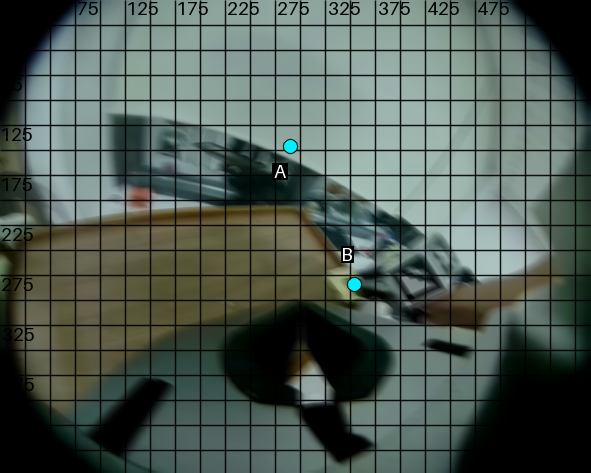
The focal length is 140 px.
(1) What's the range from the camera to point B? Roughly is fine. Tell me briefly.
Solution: Maybe 10 in.
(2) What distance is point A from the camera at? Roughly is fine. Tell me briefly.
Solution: Roughly 18 in.
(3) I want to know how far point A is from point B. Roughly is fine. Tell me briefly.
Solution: Roughly 19 in in a straight line.
